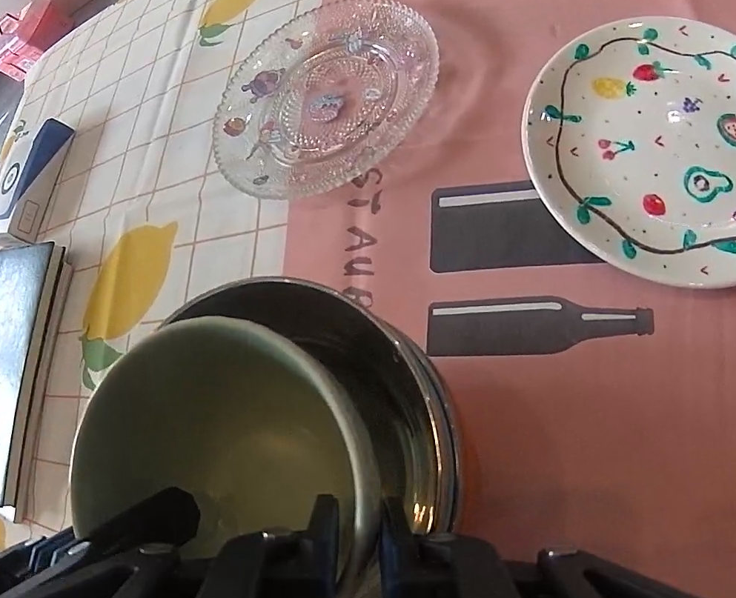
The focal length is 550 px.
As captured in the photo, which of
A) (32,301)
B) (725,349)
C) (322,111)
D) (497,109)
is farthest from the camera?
(32,301)

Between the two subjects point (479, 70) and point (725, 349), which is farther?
point (479, 70)

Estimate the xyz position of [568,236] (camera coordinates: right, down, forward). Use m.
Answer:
(0.086, -0.029, 0.227)

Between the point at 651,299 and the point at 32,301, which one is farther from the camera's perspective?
the point at 32,301

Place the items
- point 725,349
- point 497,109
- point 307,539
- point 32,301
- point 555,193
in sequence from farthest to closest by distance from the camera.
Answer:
point 32,301 > point 497,109 > point 555,193 > point 725,349 > point 307,539

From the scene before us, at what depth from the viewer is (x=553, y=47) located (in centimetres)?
25.8

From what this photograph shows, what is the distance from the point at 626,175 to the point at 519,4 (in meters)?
0.130

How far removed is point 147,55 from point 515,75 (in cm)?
32.8

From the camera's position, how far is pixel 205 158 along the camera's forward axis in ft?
1.124

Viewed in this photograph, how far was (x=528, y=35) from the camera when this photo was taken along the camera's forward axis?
0.267 metres

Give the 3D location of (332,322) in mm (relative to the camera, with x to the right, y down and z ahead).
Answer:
(-10, 7, 156)

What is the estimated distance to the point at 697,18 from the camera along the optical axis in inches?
8.98

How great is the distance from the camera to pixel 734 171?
19.6cm

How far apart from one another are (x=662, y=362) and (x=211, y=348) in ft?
0.542

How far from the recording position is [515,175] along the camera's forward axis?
24.7 centimetres

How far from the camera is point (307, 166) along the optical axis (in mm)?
296

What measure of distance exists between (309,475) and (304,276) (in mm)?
136

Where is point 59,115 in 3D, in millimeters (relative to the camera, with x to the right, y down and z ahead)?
(-305, -195, 477)

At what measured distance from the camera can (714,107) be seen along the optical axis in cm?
20.7

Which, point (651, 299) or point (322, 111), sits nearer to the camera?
point (651, 299)

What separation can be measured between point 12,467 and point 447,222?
33.3 centimetres

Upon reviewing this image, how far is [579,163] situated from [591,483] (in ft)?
0.442

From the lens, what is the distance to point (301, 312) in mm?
159
